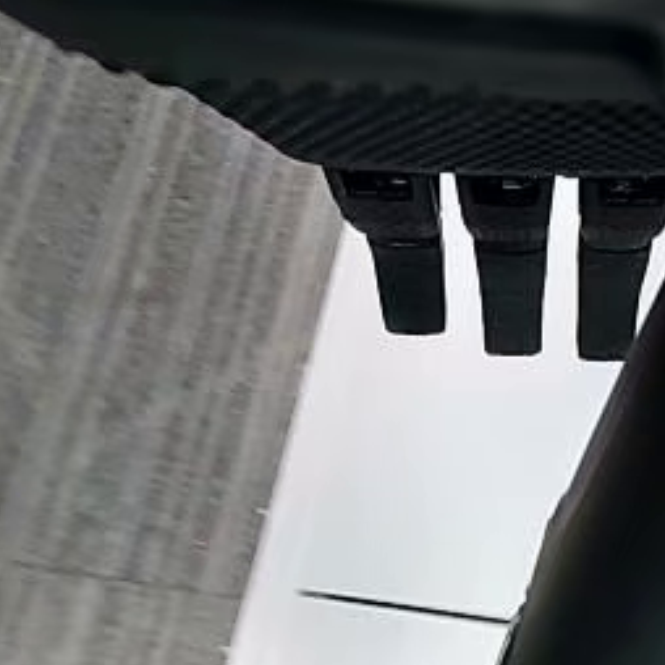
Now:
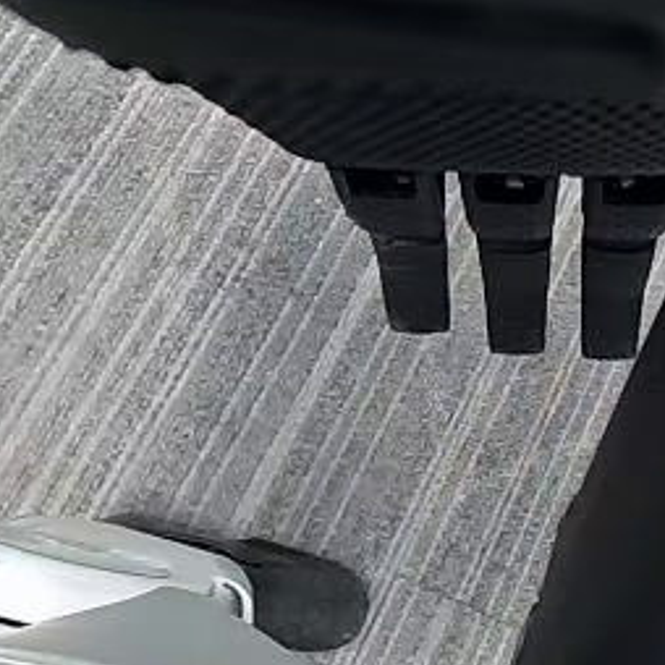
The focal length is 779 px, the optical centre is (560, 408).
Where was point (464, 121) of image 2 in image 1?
on the gripper
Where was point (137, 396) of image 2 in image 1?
out of view
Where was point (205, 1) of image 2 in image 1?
on the gripper
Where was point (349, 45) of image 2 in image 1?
on the gripper
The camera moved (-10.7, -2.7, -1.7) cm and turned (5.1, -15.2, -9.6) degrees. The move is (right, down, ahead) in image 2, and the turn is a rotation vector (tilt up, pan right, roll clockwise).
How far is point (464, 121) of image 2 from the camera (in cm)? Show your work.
In image 1: it moves with the camera, so can't triangulate
Depth ≈ 7.6 cm
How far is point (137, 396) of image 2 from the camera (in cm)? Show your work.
In image 1: out of view, so can't triangulate
Depth ≈ 56.2 cm
